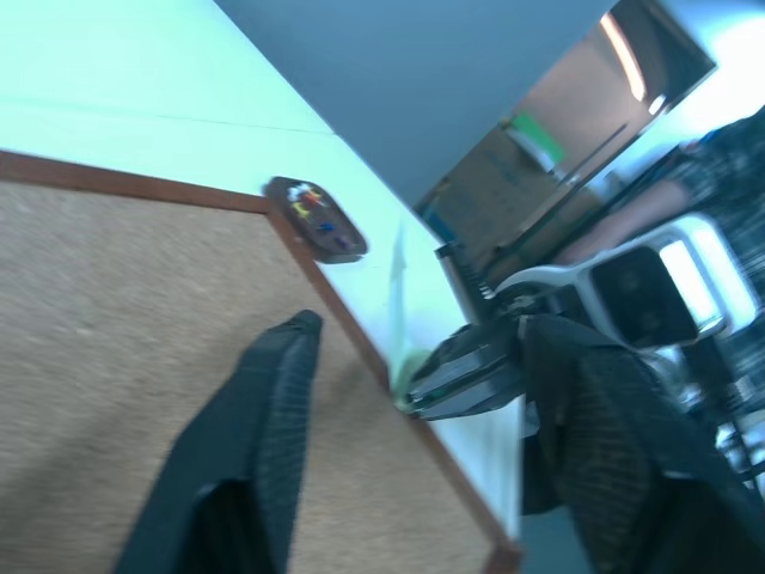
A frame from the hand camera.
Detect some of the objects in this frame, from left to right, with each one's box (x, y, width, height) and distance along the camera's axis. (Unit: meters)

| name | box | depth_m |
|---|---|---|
| cork board | [0, 182, 491, 392] | 0.190 |
| brown tray | [264, 177, 104, 86] | 0.398 |
| colorful push pin | [288, 187, 14, 16] | 0.401 |

